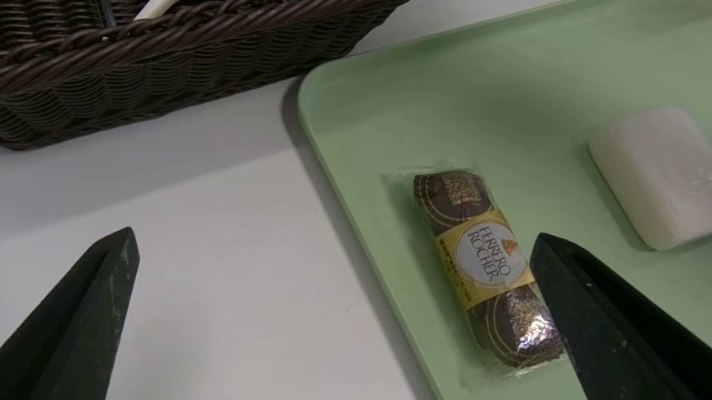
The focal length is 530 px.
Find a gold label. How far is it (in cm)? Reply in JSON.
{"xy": [485, 265], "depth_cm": 27.4}
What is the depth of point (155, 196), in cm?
30.4
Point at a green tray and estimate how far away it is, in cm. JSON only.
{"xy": [506, 72], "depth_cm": 36.7}
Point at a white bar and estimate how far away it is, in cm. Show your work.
Position in the image: (669, 176)
Opposite edges: (630, 115), (704, 236)
Apparent size = sqrt((704 - 630)^2 + (236 - 115)^2) = 142 px
Actual size ≈ 8.5 cm
Depth = focal length * actual size / apparent size = 530 * 8.5 / 142 = 31.7 cm
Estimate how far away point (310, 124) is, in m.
0.331
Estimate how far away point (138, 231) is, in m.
0.295
